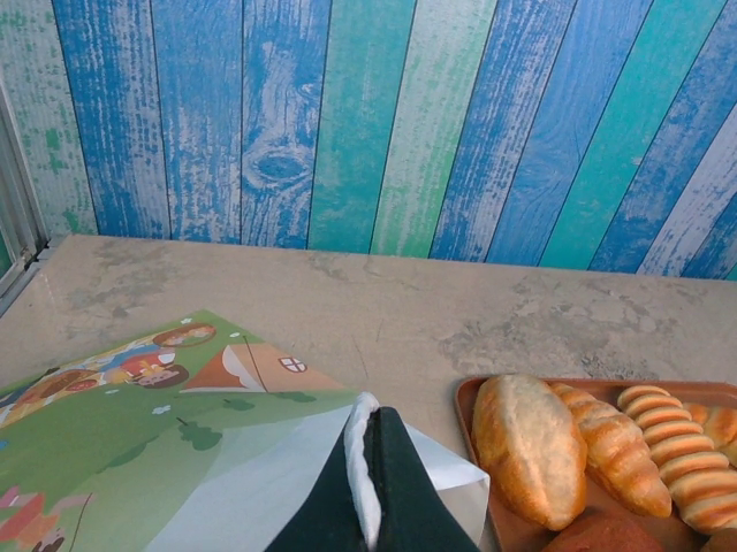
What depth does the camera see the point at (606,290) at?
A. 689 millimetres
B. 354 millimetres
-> A
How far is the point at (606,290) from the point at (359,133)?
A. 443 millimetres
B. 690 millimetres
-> A
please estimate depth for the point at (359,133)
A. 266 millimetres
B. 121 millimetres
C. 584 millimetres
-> C
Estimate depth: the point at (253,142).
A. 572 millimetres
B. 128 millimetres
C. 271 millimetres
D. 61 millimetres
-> A
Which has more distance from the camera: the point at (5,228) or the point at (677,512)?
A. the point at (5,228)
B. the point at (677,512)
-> A
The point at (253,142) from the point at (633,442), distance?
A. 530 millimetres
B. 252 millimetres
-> A
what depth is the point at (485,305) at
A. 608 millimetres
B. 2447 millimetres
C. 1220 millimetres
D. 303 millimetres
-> A
